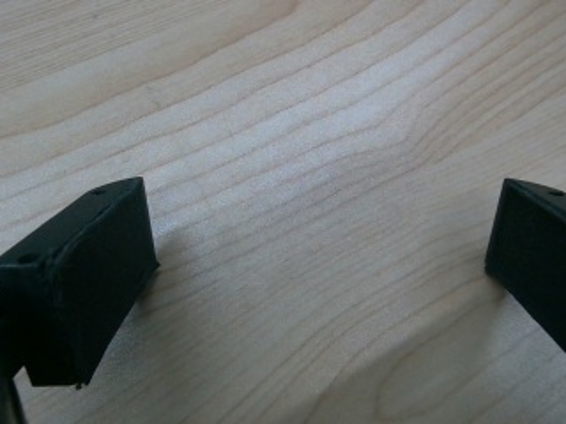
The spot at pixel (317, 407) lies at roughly 4 inches from the camera.
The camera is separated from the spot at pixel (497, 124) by 5 inches.
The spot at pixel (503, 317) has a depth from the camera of 4 inches.
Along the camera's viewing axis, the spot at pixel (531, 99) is 5 inches out.
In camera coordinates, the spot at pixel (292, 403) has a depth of 4 inches.
